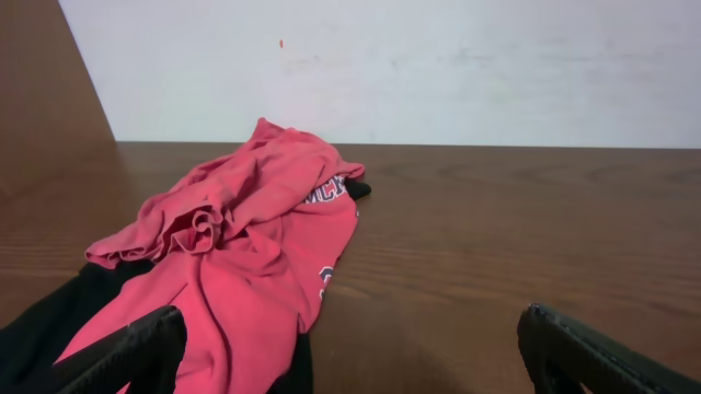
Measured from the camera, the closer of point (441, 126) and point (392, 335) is point (392, 335).
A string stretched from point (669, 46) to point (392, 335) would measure 57.0 centimetres.
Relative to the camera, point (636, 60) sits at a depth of 51.3 centimetres.
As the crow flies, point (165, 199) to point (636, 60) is 68.2 centimetres.
